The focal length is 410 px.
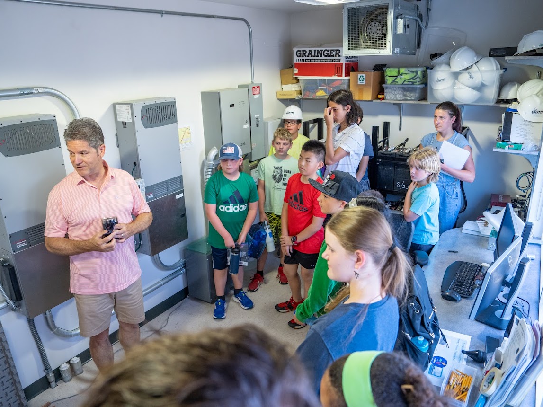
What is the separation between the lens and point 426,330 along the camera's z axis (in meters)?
1.70

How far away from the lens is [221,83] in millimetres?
4090

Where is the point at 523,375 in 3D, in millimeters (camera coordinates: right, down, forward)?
(819, 558, 1325)

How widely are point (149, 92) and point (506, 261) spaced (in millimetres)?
2784

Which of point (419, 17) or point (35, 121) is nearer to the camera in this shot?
point (35, 121)

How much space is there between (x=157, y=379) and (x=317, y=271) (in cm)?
162

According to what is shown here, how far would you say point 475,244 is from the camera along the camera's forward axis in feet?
10.1

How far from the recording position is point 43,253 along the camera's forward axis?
8.41 ft

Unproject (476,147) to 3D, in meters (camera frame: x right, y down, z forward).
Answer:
(2.16, -0.59, 4.29)

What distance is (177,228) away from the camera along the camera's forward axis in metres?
3.55

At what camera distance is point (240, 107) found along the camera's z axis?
13.4ft

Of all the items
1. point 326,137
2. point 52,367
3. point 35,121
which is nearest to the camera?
point 35,121

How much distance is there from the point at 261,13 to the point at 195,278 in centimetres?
299

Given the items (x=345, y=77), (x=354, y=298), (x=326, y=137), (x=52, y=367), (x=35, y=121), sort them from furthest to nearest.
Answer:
(x=345, y=77) → (x=326, y=137) → (x=52, y=367) → (x=35, y=121) → (x=354, y=298)

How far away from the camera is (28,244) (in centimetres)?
247

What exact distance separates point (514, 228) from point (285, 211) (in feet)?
5.48

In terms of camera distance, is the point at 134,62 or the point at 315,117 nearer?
the point at 134,62

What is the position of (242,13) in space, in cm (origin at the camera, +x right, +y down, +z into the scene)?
(-31, -198, 426)

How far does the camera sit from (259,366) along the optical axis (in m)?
0.55

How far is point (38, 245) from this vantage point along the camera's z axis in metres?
2.53

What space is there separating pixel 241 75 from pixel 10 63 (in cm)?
237

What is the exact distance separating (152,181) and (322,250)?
5.53 feet

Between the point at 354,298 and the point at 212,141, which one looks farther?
the point at 212,141
